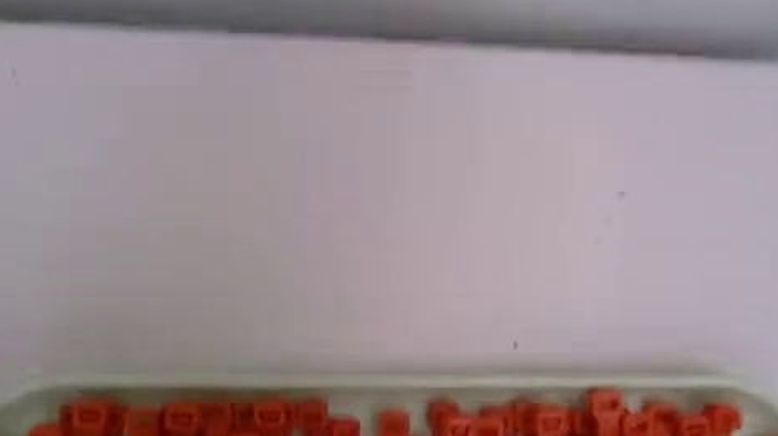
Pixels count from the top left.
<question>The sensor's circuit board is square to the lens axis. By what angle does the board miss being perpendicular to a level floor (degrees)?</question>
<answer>72</answer>
